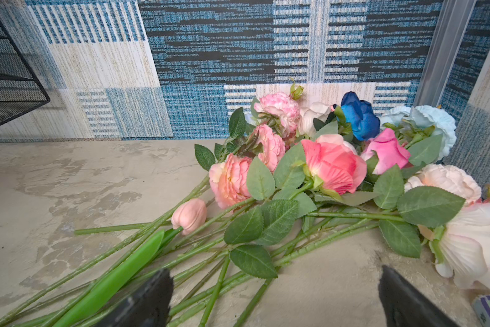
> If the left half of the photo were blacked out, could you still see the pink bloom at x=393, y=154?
yes
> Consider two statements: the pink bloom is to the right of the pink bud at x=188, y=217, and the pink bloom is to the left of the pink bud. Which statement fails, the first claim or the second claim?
the second claim
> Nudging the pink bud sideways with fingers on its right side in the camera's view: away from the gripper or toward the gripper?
away from the gripper
